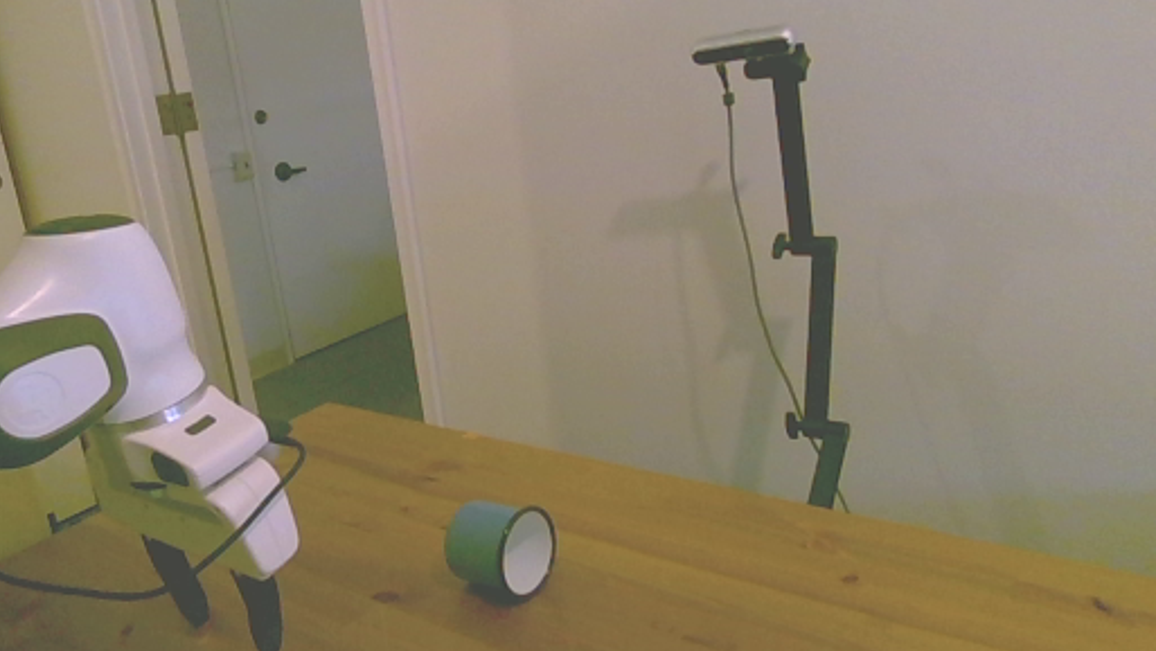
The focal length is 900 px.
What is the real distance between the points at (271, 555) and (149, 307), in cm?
18.5
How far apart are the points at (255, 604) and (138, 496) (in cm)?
12.0
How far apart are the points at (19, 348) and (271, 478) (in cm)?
18.3
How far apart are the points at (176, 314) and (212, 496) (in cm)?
12.4
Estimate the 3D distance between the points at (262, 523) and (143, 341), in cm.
14.4
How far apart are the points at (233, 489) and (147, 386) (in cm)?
8.9
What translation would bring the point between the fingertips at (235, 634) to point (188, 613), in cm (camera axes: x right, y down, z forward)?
-4.1, -1.2, 1.2
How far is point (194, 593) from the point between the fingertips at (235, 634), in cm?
4.8
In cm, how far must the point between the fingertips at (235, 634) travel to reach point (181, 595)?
5.3
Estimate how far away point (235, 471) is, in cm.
60.1
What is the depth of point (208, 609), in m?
0.740
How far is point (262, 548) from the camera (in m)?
0.600
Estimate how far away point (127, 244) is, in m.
0.576
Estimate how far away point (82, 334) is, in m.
0.538
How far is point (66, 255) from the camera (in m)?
0.553
